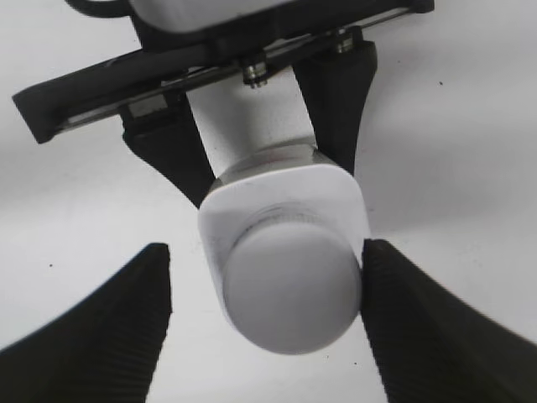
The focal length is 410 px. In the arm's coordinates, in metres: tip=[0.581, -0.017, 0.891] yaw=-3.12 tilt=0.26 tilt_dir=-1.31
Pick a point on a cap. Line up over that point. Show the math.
Cap: pixel (289, 290)
Going straight down, the gripper lands at: (266, 272)
Offset right in the picture: about 0.006 m
Offset up in the picture: about 0.001 m
Picture right, in the arm's axes = (cos(yaw), sin(yaw)) = (cos(-3.12), sin(-3.12)) = (-1.000, -0.022)
Picture up, in the arm's axes = (-sin(yaw), cos(yaw)) = (0.022, -1.000)
Move = offset right * picture right + offset up * picture up = 0.006 * (-1.000, -0.022) + 0.001 * (0.022, -1.000) = (-0.006, -0.001) m
Target = tip + move = (0.581, -0.017) + (-0.006, -0.001) = (0.575, -0.018) m
Distance to move = sqrt((-0.006)^2 + (-0.001)^2) = 0.006 m
Lined up already (within 0.02 m)? 0.006 < 0.02, so yes
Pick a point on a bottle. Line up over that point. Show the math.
Bottle: pixel (281, 197)
Going straight down, the gripper lands at: (266, 272)
Offset right in the picture: about 0.003 m
Offset up in the picture: about 0.020 m
Picture right, in the arm's axes = (cos(yaw), sin(yaw)) = (cos(-3.12), sin(-3.12)) = (-1.000, -0.022)
Picture up, in the arm's axes = (-sin(yaw), cos(yaw)) = (0.022, -1.000)
Move = offset right * picture right + offset up * picture up = 0.003 * (-1.000, -0.022) + 0.020 * (0.022, -1.000) = (-0.003, -0.020) m
Target = tip + move = (0.581, -0.017) + (-0.003, -0.020) = (0.578, -0.037) m
Distance to move = sqrt((-0.003)^2 + (-0.020)^2) = 0.02022 m
Lined up already (within 0.02 m)? 0.02022 >= 0.02, so no
